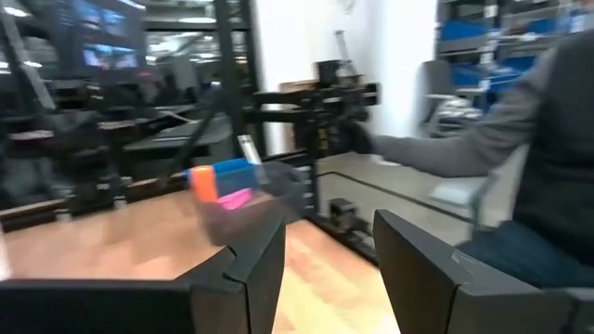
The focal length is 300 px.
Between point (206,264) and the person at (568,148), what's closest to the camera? Point (206,264)
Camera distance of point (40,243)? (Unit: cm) 50.1 cm
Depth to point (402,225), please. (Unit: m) 0.090 m
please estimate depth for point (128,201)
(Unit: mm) 637 mm
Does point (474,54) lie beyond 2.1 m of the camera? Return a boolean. True
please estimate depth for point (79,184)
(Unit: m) 0.575 m
